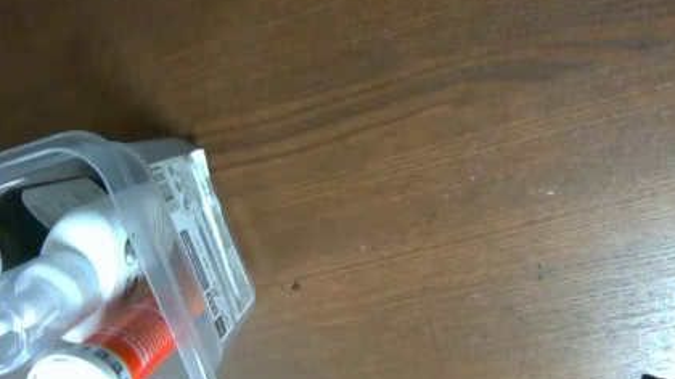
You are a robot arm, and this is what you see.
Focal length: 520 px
> Estimate, in the real 3D scene, the distance from the surface at (576, 315) to the surface at (463, 374). Report lengths in cm. Just the number.
7.5
> Under 20 cm from the camera, the surface at (576, 315)? Reply YES or NO.
NO
> For the surface at (145, 347) and the surface at (613, 342), whose distance to the camera is larger?
surface at (613, 342)
> How far back from the lens is the surface at (290, 363) (cm)? Just the number.
32.3
> What depth would a depth sensor at the camera report for the surface at (373, 156) (cm)? Just the number.
28.8
> Is the surface at (463, 374) farther from the camera than the surface at (65, 331), or is it the other way around?
surface at (463, 374)
> What is the distance between the surface at (145, 347) and the surface at (373, 156), measured point to point (cm)? Just the number.
14.8
